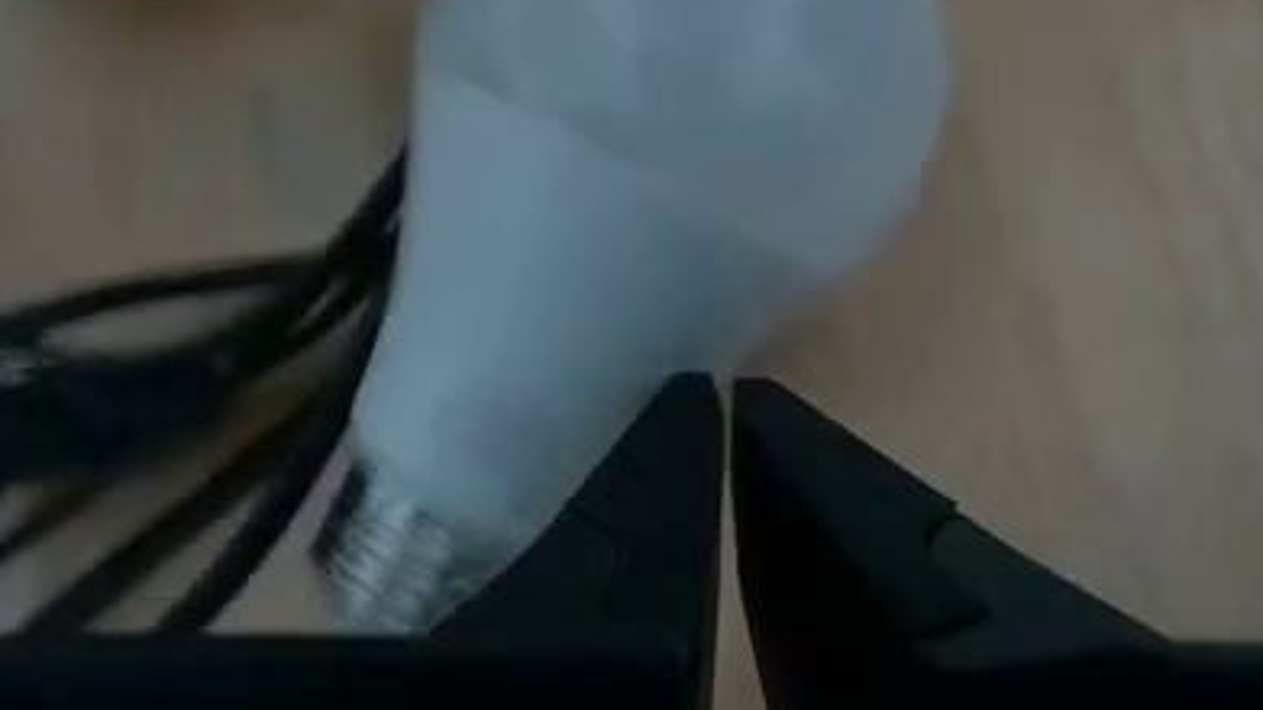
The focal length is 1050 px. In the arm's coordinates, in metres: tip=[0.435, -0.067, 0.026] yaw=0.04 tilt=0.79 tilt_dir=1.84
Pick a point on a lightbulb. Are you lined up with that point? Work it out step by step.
Lightbulb: pixel (686, 43)
Where the gripper would land, going straight down: (751, 466)
Gap right in the picture ≈ 0.000 m
Gap up in the picture ≈ 0.035 m
Picture right, in the arm's axes = (cos(yaw), sin(yaw)) = (cos(0.04), sin(0.04)) = (0.999, 0.040)
Picture up, in the arm's axes = (-sin(yaw), cos(yaw)) = (-0.040, 0.999)
Move = gap right × picture right + gap up × picture up = 0.000 × (0.999, 0.040) + 0.035 × (-0.040, 0.999) = (-0.001, 0.035) m
New position = tip + move = (0.435, -0.067) + (-0.001, 0.035) = (0.434, -0.032) m
Distance to move = √((-0.001)² + 0.035²) = 0.035 m
Lined up (within 0.02 m)? 0.035 ≥ 0.02, so no
